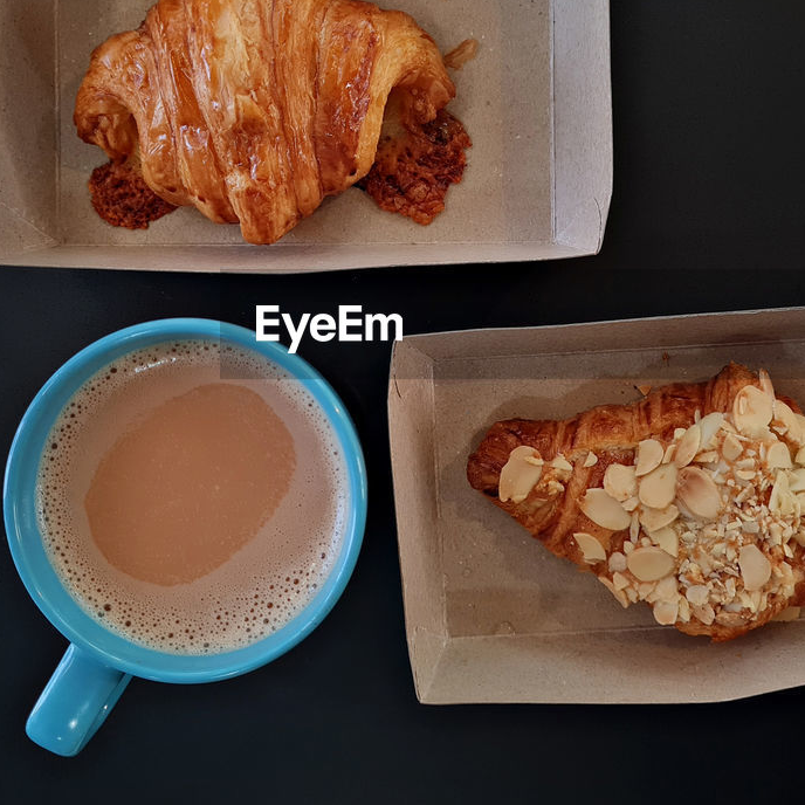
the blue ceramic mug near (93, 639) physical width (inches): 3.8
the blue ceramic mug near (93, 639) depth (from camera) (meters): 0.366
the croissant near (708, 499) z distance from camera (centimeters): 37.8
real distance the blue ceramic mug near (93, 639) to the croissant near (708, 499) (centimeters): 17.7
